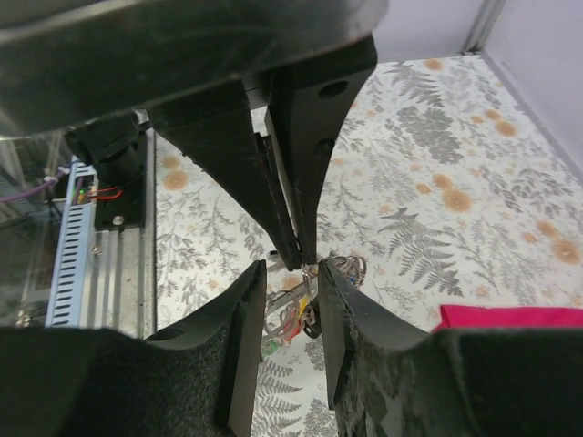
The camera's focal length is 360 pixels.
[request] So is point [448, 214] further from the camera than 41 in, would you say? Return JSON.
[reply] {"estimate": false}
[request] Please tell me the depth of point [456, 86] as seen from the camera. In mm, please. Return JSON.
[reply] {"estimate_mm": 725}
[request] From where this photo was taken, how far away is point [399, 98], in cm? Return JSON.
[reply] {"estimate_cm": 69.6}
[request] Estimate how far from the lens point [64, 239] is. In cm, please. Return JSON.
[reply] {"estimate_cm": 50.1}
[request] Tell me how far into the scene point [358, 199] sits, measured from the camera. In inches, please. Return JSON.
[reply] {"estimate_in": 22.1}
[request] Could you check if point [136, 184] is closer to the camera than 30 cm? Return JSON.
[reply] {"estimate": false}
